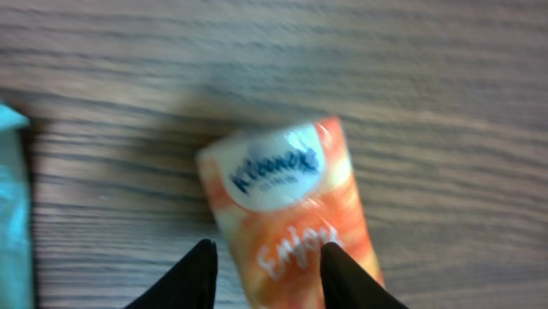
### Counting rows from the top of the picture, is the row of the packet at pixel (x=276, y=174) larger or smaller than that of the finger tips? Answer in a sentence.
The row number is smaller for the packet at pixel (x=276, y=174).

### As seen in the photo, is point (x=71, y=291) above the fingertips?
No.

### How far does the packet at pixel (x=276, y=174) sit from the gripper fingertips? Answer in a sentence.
The packet at pixel (x=276, y=174) is located 30 mm from the end effector's fingertips.

